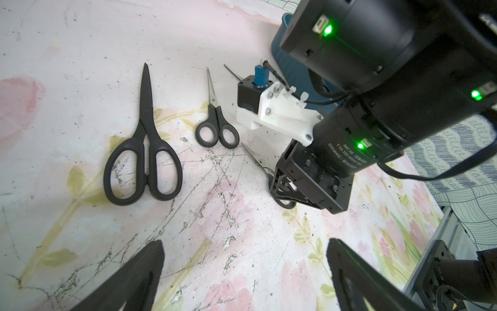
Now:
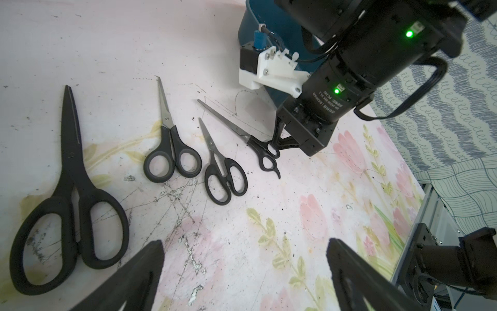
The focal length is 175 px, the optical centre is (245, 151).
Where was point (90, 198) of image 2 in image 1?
[157, 147]
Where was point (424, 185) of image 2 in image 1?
[443, 207]
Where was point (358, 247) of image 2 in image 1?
[374, 245]
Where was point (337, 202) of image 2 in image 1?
[353, 200]
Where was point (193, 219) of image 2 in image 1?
[229, 182]
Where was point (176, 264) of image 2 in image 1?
[215, 214]
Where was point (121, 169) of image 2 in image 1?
[178, 131]
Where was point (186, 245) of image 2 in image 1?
[223, 201]
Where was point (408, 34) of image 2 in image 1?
moved
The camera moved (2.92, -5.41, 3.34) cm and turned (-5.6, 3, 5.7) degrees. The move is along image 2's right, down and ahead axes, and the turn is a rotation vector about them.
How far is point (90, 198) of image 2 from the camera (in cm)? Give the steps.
Same point in image 1: (157, 147)
Lens distortion: small
With the camera's turn undone = (157, 147) rotated by (5.6, -3, -5.7) degrees = (144, 139)
Shift in y = 139 − 198 = -59 px
Pixels from centre = 139 − 151 = -12 px
Depth = (focal length × move down − pixels from centre × move ahead) / shift = (175 × (-5.41) − (-12) × 3.34) / (-59) = (-946.75 − (-40.08)) / (-59) = -906.67 / (-59) = 15.4 cm
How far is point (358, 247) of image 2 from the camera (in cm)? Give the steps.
Same point in image 1: (374, 245)
Lens distortion: small, but non-square pixels can throw off triangulation
Depth by eye ≈ 30.6 cm
